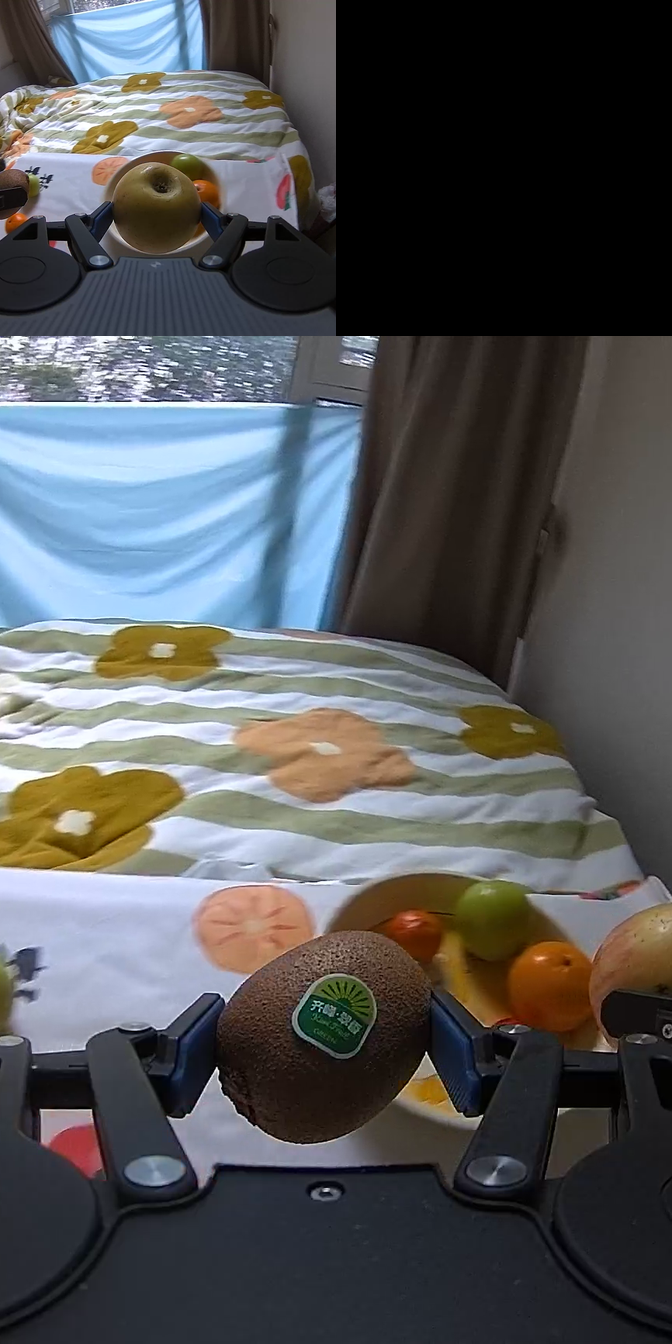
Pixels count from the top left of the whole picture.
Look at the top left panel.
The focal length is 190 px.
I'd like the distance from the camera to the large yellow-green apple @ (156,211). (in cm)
Roughly 10.6 centimeters
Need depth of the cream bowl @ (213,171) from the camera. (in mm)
Roughly 316 millimeters
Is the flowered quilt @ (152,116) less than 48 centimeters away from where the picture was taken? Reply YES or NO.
NO
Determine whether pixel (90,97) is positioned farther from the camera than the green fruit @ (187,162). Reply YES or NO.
YES
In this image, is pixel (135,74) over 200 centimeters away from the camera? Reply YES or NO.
NO
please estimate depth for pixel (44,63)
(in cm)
Roughly 132.1 centimeters
